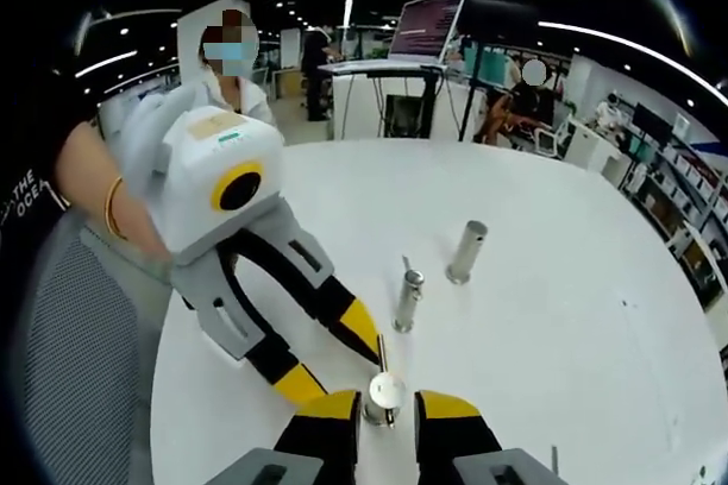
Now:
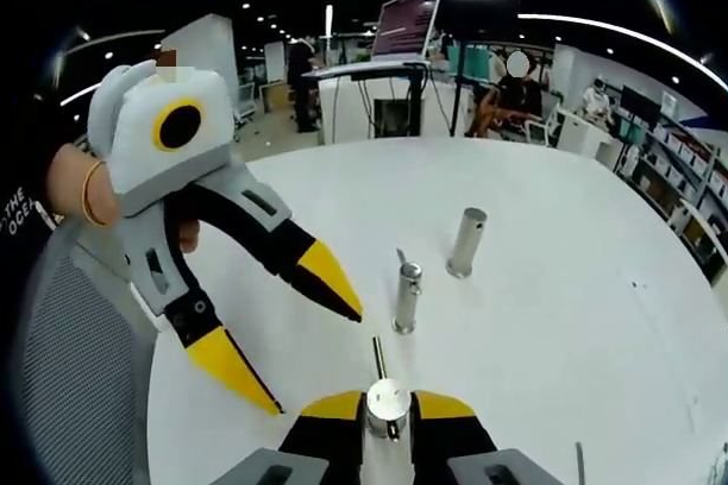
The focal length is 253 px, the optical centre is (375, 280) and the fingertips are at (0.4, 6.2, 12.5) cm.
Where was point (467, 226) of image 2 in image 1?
[468, 238]
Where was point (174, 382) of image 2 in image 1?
[184, 365]
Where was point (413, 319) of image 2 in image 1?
[411, 319]
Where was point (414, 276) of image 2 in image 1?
[417, 282]
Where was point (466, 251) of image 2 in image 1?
[466, 260]
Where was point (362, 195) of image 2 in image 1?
[370, 196]
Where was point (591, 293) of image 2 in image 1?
[582, 307]
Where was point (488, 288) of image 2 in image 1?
[484, 294]
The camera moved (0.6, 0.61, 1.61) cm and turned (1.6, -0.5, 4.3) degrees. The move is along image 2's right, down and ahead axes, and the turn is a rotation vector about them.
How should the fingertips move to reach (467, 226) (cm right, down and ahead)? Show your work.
Same point in image 1: (468, 238)
Lens distortion: small
Without the rotation = (468, 238) rotated by (-1.6, 0.5, -4.3) degrees = (467, 238)
Disparity in y = 238 - 226 = 12 px
Pixels from centre = 238 - 280 = -42 px
Depth = (focal length * move down - pixels from centre * move ahead) / disparity = (253 * 0.61 - (-42) * 1.61) / 12 = (154.33 - (-67.62)) / 12 = 221.95 / 12 = 18.5 cm
Right of the camera ~ 7.2 cm
Down from the camera ~ -4.2 cm
From the fingertips = (right, down, depth) - fingertips = (7.2, -4.2, 18.5) - (0.4, 6.2, 12.5) = (6.8, -10.4, 6.0) cm
If I closed now, would that point be between the fingertips? no
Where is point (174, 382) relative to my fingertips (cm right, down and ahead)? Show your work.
Same point in image 1: (184, 365)
Lens distortion: too large to triangulate
Depth ~ 15.3 cm
Right of the camera ~ -17.4 cm
Down from the camera ~ 8.8 cm
From the fingertips = (right, down, depth) - fingertips = (-17.4, 8.8, 15.3) - (0.4, 6.2, 12.5) = (-17.8, 2.6, 2.8) cm
If I closed now, would that point be between the fingertips? no
